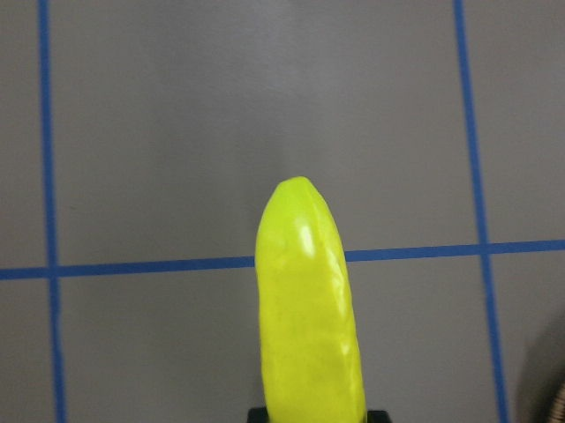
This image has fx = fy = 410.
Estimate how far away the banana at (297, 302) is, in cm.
14.5
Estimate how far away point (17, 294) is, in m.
0.37
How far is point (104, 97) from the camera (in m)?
0.39
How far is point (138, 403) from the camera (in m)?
0.37
